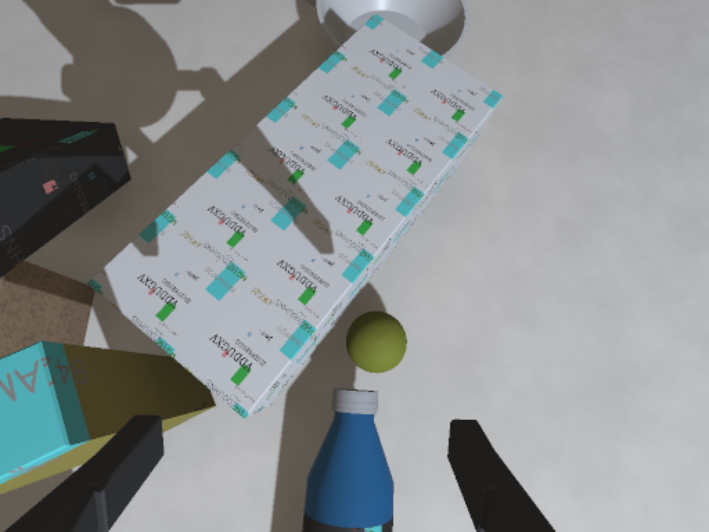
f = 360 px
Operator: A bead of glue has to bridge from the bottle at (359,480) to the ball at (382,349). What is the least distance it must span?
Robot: Approx. 1.2 centimetres
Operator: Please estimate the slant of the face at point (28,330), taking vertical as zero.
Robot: Approx. 0 deg
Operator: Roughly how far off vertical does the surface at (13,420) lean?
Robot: Approx. 90 deg
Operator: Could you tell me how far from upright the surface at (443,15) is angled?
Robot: Approx. 34 deg
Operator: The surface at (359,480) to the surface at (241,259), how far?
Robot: Approx. 13.8 centimetres
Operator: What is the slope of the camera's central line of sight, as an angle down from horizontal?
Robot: Approx. 72 deg
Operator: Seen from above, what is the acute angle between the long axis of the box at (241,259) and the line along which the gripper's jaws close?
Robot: Approx. 53 deg
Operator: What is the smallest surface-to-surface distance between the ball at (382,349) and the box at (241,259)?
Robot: Approx. 1.0 centimetres
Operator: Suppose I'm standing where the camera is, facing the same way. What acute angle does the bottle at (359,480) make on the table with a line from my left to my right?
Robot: Approx. 86 deg
